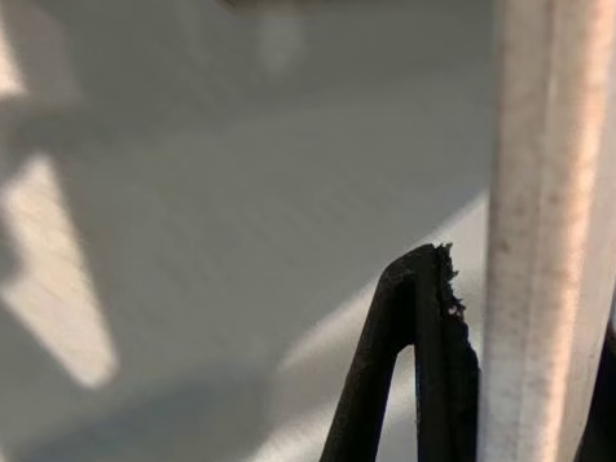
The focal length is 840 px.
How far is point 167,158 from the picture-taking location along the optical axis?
11.61 inches

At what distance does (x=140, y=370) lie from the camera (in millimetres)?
330

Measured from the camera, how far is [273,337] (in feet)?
1.218

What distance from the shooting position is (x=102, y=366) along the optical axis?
31.8 cm

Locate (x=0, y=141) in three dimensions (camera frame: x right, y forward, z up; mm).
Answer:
(-88, 255, 25)

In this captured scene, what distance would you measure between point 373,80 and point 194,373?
14.1 cm

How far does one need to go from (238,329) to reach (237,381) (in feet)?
0.092

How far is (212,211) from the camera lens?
0.319m

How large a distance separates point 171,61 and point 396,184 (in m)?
0.133

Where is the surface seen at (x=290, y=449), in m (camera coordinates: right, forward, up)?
(-0.008, 0.401, -0.107)

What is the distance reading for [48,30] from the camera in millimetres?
249

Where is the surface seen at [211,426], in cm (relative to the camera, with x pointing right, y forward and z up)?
(-4.3, 37.1, -8.7)

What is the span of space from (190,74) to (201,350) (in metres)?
0.118

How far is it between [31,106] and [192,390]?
14.5 cm

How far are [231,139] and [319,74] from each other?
0.141 feet

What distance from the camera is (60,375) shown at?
30.8cm

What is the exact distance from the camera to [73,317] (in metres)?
0.300

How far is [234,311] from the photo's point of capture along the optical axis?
0.349 metres
